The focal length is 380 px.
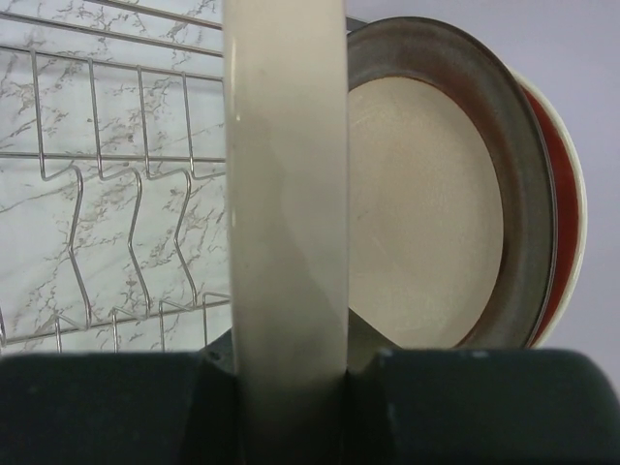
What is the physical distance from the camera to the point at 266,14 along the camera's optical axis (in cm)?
6.2

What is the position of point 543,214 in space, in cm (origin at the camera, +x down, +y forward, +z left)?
(-0.7, 14.7, -9.2)

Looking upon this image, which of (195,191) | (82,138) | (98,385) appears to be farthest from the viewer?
(195,191)

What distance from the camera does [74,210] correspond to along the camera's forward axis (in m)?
0.257

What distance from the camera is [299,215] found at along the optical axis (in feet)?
0.206

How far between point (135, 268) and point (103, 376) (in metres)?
0.263

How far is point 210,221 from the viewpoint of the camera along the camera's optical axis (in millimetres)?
309

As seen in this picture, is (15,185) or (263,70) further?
(15,185)

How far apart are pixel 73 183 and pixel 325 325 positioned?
258mm

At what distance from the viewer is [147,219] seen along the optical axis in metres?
0.283

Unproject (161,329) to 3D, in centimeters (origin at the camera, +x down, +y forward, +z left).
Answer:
(7.3, 28.6, 11.1)

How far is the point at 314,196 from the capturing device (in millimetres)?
63

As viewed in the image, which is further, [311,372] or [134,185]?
[134,185]

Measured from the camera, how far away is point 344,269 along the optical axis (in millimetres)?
66

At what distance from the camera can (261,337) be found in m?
0.063

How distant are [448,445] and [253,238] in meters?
0.040

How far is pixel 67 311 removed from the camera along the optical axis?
25.6cm

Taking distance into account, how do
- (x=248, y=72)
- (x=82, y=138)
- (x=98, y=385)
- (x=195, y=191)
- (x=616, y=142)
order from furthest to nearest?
(x=195, y=191) > (x=82, y=138) > (x=616, y=142) > (x=248, y=72) > (x=98, y=385)

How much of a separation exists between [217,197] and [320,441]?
10.45 inches

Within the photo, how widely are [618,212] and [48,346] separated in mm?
376

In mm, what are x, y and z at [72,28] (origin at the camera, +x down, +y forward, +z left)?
(-138, 253, 159)

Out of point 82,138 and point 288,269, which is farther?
point 82,138
